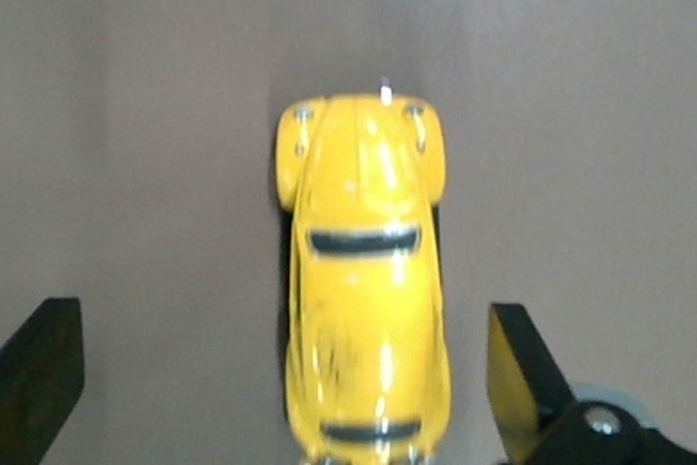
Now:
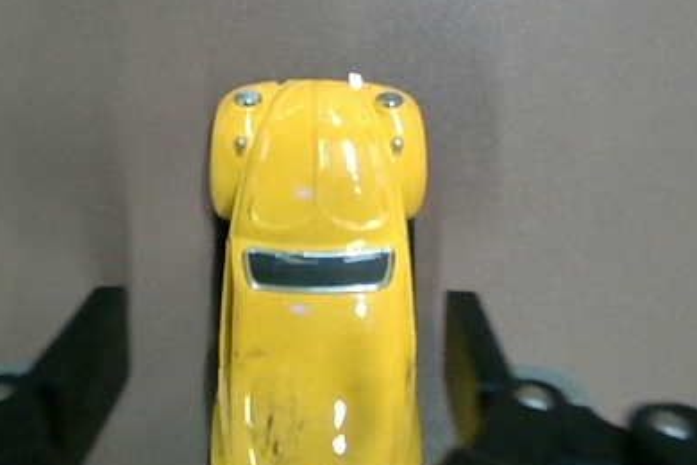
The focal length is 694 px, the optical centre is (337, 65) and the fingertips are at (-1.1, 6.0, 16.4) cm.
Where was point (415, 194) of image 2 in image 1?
[437, 183]
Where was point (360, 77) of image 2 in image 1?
[390, 91]
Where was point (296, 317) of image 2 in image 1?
[348, 280]
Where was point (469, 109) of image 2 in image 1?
[480, 115]
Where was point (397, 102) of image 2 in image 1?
[420, 112]
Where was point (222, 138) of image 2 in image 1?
[284, 146]
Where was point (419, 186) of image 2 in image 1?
[439, 177]
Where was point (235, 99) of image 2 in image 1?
[293, 114]
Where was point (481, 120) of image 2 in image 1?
[491, 124]
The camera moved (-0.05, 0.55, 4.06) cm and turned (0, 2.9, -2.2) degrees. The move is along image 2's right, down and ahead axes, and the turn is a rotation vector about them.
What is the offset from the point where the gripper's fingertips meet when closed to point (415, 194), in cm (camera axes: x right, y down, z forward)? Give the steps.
In image 1: (437, 183)
Lens distortion: small
Corrected for the turn = (437, 183) rotated by (0, -2.9, 2.2) degrees = (397, 185)
Disparity in x = 397 - 415 = -18 px
Pixels from centre = 397 - 337 = 60 px
Depth = (focal length * move right - pixels from centre * move ahead) / disparity = (694 * (-0.05) - 60 * 4.06) / (-18) = (-34.7 - 243.6) / (-18) = -278.3 / (-18) = 15.5 cm
Right of the camera = (x - centre x) * depth / focal length = (415 - 337) * 15.5 / 694 = 1.7 cm
Down from the camera = (y - centre y) * depth / focal length = (194 - 65) * 15.5 / 694 = 2.9 cm
From the fingertips = (right, down, depth) - fingertips = (1.7, 2.9, 15.5) - (-1.1, 6.0, 16.4) = (2.8, -3.1, -0.9) cm
Would closing now pinch that exact spot? no
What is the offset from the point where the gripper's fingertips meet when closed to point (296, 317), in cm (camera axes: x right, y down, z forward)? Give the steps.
In image 1: (348, 280)
Lens distortion: small
Corrected for the turn = (348, 280) rotated by (0, -2.9, 2.2) degrees = (305, 280)
Disparity in y = 280 - 317 = -37 px
Pixels from centre = 280 - 65 = 215 px
Depth = (focal length * move down - pixels from centre * move ahead) / disparity = (694 * 0.55 - 215 * 4.06) / (-37) = (381.7 - 872.9) / (-37) = -491.2 / (-37) = 13.3 cm
Right of the camera = (x - centre x) * depth / focal length = (296 - 337) * 13.3 / 694 = -0.8 cm
Down from the camera = (y - centre y) * depth / focal length = (317 - 65) * 13.3 / 694 = 4.8 cm
From the fingertips = (right, down, depth) - fingertips = (-0.8, 4.8, 13.3) - (-1.1, 6.0, 16.4) = (0.3, -1.2, -3.1) cm
Would closing now pinch that exact spot? maybe
